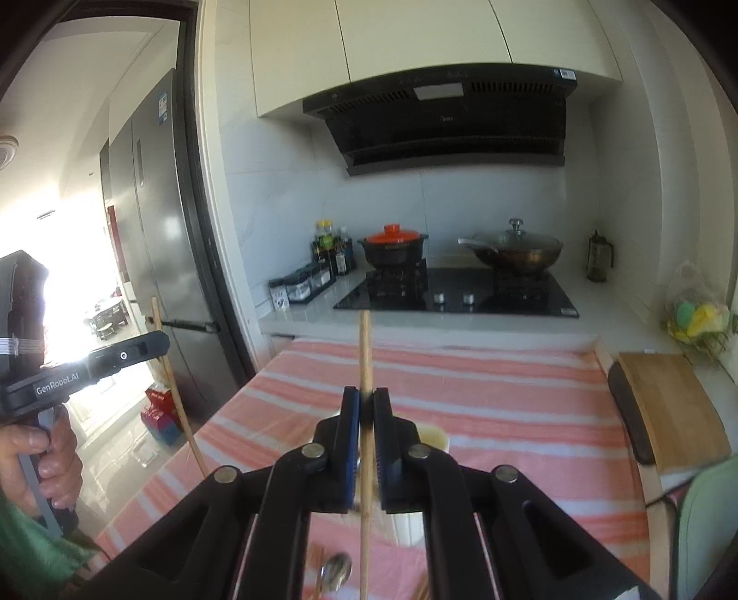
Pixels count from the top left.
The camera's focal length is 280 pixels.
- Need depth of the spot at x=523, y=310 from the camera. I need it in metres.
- Roughly 0.698 m from the viewpoint.
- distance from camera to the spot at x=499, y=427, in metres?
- That's 0.438 m.
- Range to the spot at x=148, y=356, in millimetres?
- Estimated at 156 mm.
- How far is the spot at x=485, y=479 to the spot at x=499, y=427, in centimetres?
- Roughly 44.8 cm.
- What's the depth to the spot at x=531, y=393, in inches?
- Close to 19.4 in.
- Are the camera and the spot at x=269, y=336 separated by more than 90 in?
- No.
